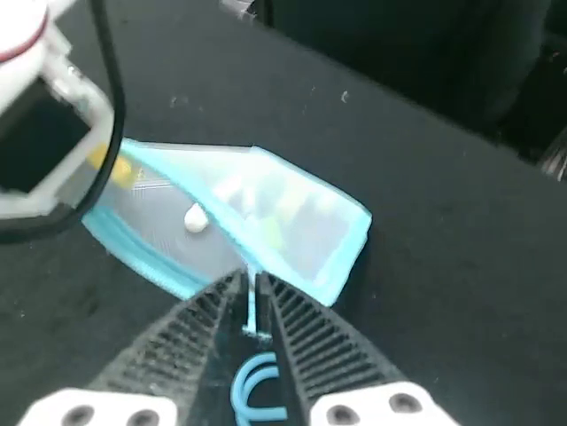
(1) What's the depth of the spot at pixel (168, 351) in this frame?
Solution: 9.0 centimeters.
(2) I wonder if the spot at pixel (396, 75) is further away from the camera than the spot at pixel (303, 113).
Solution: Yes.
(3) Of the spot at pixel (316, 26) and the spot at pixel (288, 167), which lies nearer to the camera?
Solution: The spot at pixel (288, 167).
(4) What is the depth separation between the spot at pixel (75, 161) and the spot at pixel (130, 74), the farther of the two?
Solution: 28.9 centimeters.
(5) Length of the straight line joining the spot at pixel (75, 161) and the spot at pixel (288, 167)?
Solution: 23.4 centimeters.
